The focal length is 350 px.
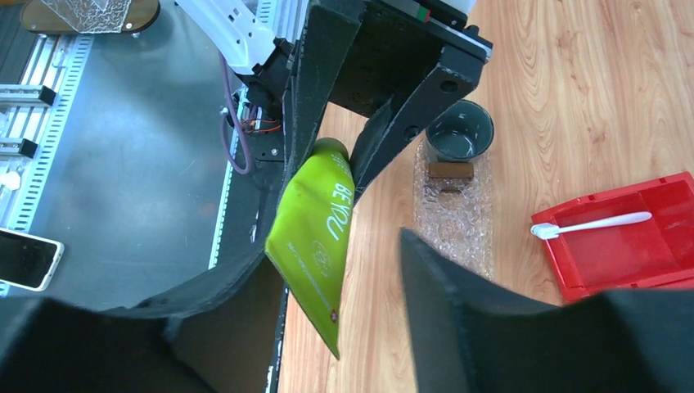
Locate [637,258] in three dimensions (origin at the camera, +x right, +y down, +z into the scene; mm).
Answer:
(410, 89, 485)

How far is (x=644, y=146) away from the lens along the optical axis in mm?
531

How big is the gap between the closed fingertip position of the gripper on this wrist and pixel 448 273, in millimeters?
65

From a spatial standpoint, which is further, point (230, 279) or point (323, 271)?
point (323, 271)

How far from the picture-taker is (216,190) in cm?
58.2

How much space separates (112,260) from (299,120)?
54.5cm

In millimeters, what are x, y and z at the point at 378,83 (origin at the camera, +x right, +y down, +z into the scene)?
(19, -60, 189)

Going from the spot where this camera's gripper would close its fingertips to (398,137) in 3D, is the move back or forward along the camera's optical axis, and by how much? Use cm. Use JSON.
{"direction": "forward", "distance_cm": 3.0}

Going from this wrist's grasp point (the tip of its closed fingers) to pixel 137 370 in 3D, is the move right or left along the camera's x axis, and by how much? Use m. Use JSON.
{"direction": "left", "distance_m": 0.024}

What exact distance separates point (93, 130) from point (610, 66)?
0.91m

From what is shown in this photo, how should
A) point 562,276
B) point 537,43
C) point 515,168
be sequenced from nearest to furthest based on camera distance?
1. point 562,276
2. point 515,168
3. point 537,43

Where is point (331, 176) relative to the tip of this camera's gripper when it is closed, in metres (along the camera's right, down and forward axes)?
(0.000, -0.027, 0.021)

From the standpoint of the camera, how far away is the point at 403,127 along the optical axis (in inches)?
6.88

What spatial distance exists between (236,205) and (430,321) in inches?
20.21

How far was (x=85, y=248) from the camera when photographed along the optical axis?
57.6 cm

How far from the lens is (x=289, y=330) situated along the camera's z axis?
50.8 cm

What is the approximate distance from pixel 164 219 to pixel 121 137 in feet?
0.63

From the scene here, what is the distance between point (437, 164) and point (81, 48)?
746mm

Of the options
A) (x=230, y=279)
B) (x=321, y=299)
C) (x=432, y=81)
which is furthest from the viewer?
(x=432, y=81)

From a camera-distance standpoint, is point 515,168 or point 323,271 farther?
point 515,168

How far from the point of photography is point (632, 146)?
1.747ft

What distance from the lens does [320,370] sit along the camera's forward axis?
0.49 metres

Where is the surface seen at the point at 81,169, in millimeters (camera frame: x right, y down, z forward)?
(-470, -46, 624)

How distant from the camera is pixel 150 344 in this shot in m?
0.05

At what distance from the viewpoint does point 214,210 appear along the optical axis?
57.1 cm

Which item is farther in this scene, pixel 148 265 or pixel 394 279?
pixel 148 265

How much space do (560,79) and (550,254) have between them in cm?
30.2
